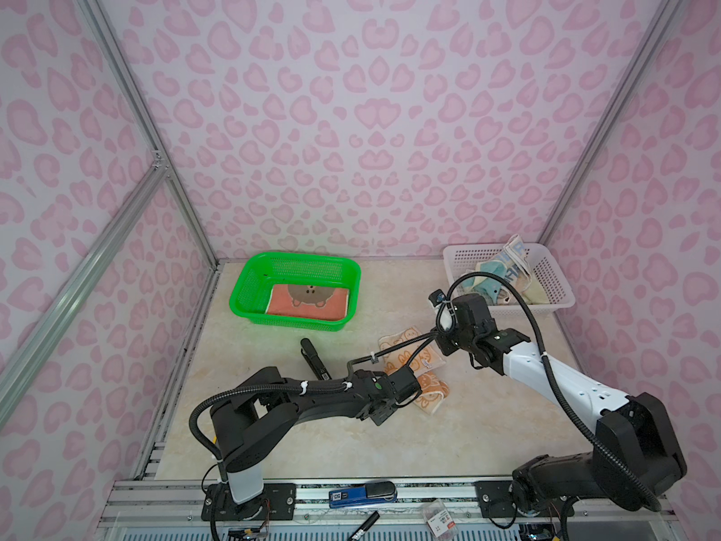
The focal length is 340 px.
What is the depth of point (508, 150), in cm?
96.2
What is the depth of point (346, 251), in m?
1.250
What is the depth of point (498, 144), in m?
0.950
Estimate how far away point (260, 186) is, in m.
1.044
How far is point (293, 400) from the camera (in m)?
0.480
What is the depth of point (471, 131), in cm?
92.6
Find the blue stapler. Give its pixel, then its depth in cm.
(371, 491), 71.7 cm
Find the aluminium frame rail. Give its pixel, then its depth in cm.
(162, 170), 91.5 cm
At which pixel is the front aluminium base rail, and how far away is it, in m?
(442, 506), 0.729 m
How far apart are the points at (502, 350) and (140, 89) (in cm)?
101.8
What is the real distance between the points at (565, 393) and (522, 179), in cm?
74.9
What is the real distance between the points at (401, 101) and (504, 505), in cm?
98.9
